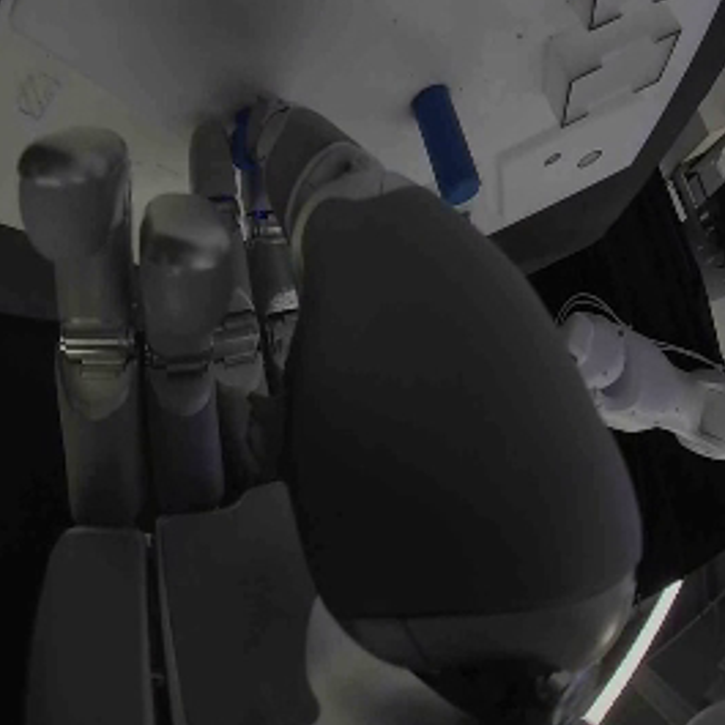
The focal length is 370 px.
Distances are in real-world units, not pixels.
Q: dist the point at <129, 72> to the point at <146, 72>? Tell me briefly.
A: roughly 5 mm
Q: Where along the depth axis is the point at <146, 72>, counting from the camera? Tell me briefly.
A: Maybe 79 mm.
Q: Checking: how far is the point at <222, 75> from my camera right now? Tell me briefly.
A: Maybe 90 mm.
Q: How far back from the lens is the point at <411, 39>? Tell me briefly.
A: Around 99 mm.
